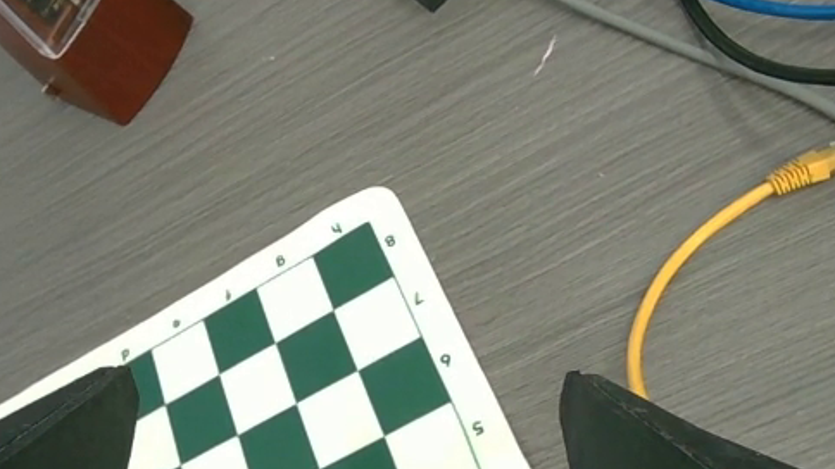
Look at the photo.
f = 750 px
lateral delta fingertips to the yellow plug seen at (825, 161)
I need it in mm.
=> 201 right
How deep is the yellow plug seen at (825, 161) relative to the fingertips, in the gripper's pointing direction? I need it in mm.
=> 163
